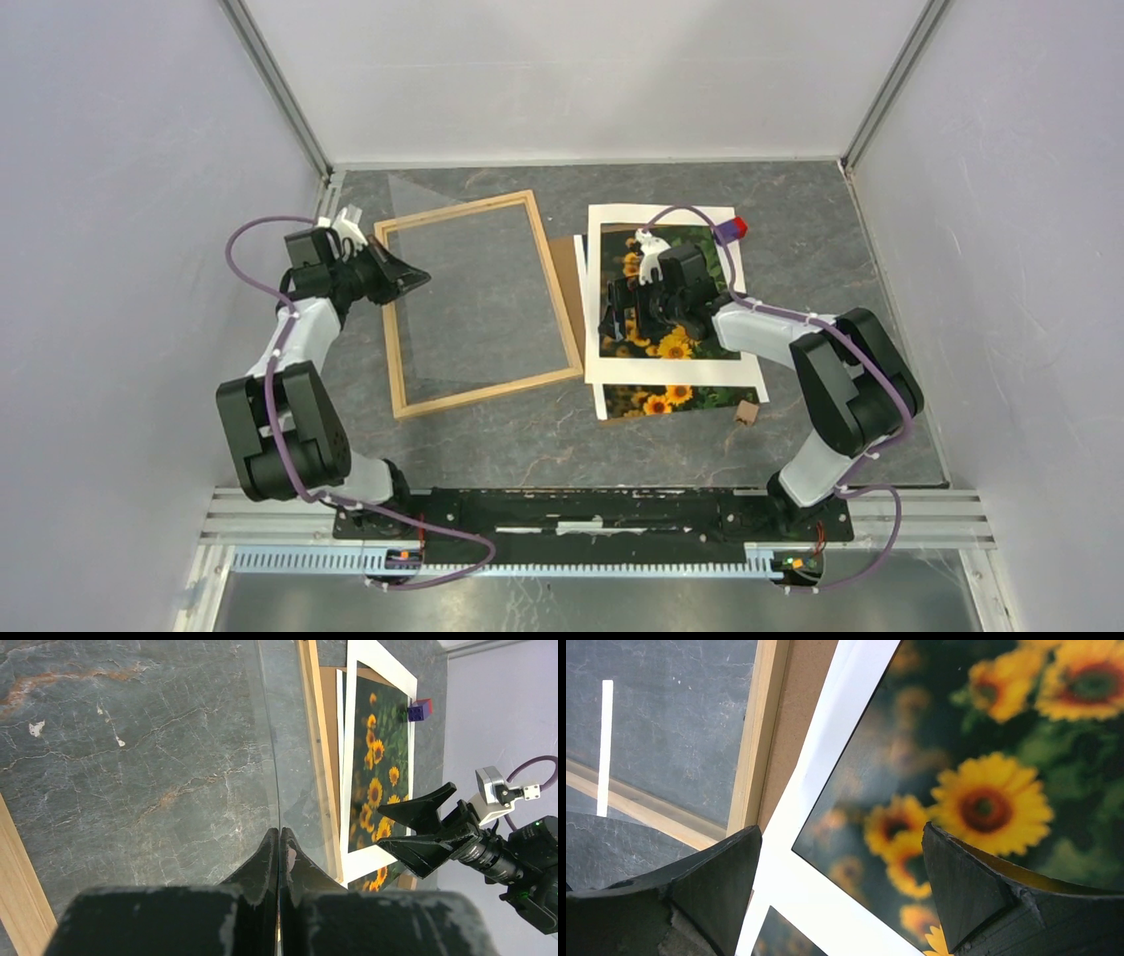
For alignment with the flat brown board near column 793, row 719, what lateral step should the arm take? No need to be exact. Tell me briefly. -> 33 mm to the left or so.
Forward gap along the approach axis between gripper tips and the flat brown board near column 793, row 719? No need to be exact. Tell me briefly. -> About 83 mm.
